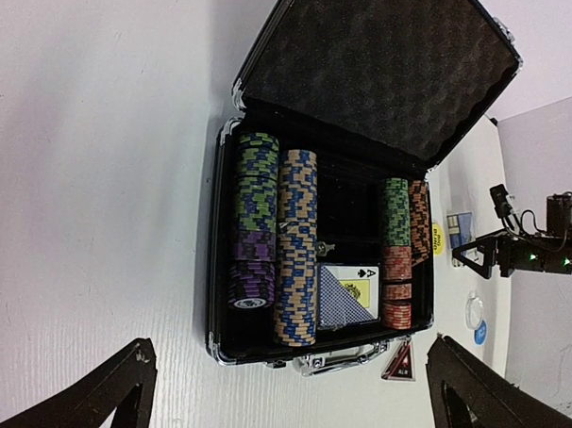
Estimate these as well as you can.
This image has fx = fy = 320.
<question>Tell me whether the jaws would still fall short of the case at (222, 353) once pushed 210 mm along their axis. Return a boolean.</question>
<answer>false</answer>
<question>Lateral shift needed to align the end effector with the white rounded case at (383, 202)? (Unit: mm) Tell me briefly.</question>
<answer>This photo doesn't show any white rounded case.</answer>
